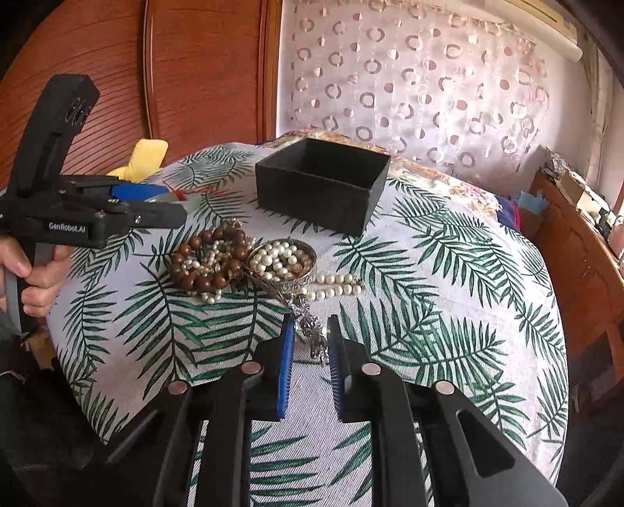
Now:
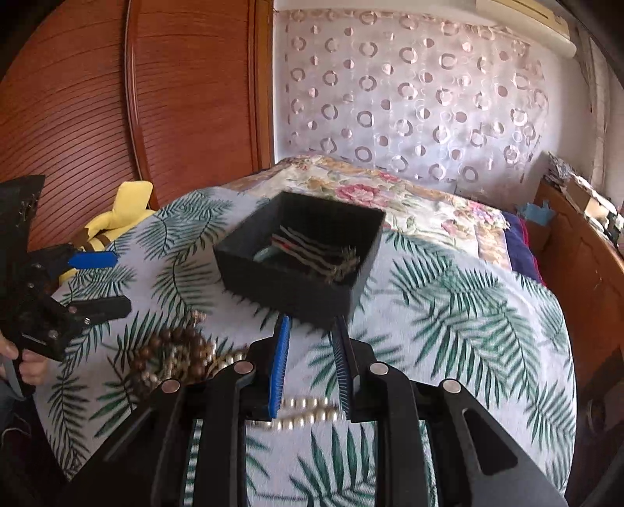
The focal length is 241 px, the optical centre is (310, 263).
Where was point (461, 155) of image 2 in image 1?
[459, 140]
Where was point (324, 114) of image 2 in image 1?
[327, 93]
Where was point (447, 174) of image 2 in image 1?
[445, 158]
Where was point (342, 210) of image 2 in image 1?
[355, 154]
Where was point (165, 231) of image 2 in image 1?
[193, 172]
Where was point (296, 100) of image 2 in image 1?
[300, 78]
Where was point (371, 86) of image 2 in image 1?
[376, 69]
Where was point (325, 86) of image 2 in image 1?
[330, 66]
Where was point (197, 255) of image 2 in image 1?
[227, 186]
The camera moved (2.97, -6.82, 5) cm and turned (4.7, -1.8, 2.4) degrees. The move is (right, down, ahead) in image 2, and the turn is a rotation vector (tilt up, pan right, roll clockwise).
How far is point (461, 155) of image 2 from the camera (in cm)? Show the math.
In image 1: (459, 140)
Lens distortion: too large to triangulate
Estimated depth ≈ 148.4 cm
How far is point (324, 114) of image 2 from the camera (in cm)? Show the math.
In image 1: (327, 93)
Lens distortion: too large to triangulate
Estimated depth ≈ 180.4 cm
